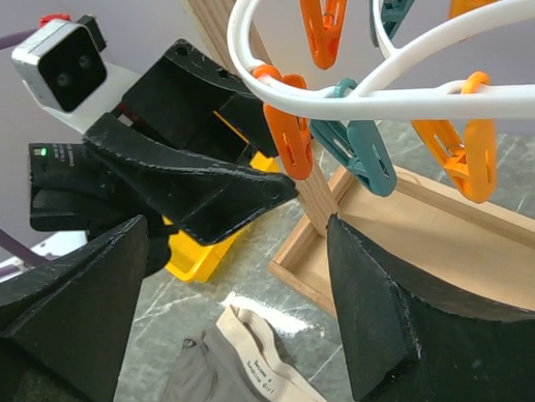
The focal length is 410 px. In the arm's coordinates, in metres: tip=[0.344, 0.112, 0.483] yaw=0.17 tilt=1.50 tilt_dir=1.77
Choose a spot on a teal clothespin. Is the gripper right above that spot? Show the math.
Teal clothespin: pixel (356, 145)
Where the gripper would land: (395, 391)
Error right in the image ≈ 0.045 m, ignoring height (the point only appears left of the landing spot because of the viewpoint)
Error up in the image ≈ 0.045 m
Image right, in the arm's axes = (cos(yaw), sin(yaw)) = (cos(0.17), sin(0.17)) = (0.986, 0.169)
Image up, in the arm's axes = (-sin(yaw), cos(yaw)) = (-0.169, 0.986)
Move = error right · image right + error up · image up = 0.045 · (0.986, 0.169) + 0.045 · (-0.169, 0.986) = (0.037, 0.052) m
Goal = tip + move = (0.344, 0.112) + (0.037, 0.052) = (0.381, 0.164) m
Distance to move = √(0.037² + 0.052²) = 0.064 m
Lined up (within 0.02 m)? 0.064 ≥ 0.02, so no
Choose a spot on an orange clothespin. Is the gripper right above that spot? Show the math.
Orange clothespin: pixel (323, 26)
Where the gripper would land: (395, 391)
Error right in the image ≈ 0.039 m, ignoring height (the point only appears left of the landing spot because of the viewpoint)
Error up in the image ≈ 0.137 m
Image right, in the arm's axes = (cos(yaw), sin(yaw)) = (cos(0.17), sin(0.17)) = (0.986, 0.169)
Image up, in the arm's axes = (-sin(yaw), cos(yaw)) = (-0.169, 0.986)
Move = error right · image right + error up · image up = 0.039 · (0.986, 0.169) + 0.137 · (-0.169, 0.986) = (0.015, 0.142) m
Goal = tip + move = (0.344, 0.112) + (0.015, 0.142) = (0.359, 0.254) m
Distance to move = √(0.015² + 0.142²) = 0.143 m
Lined up (within 0.02 m)? 0.143 ≥ 0.02, so no
